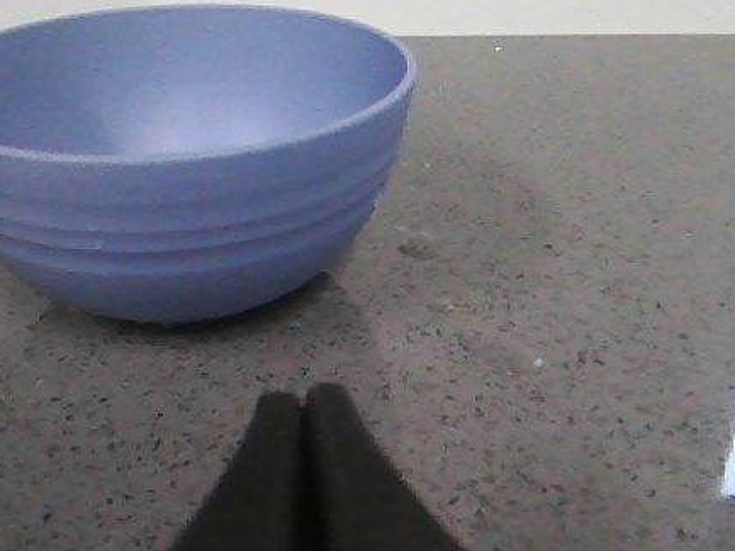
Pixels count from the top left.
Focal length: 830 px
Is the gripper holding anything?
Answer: No, it isn't holding anything.
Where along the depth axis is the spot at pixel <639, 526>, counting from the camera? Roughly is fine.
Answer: Approximately 20 cm.
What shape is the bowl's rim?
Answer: The bowl's rim is round.
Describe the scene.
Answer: A blue bowl with ridges around its outside sits on a speckled, grayish-brown surface. Dark, blurry gripper fingers point in from the bottom of the view. A small part of a pale object shows at the right edge.
